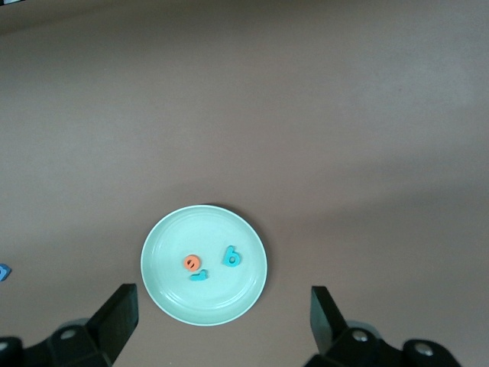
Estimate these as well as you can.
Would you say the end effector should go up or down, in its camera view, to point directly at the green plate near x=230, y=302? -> down
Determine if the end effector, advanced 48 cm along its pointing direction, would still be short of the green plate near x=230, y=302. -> no
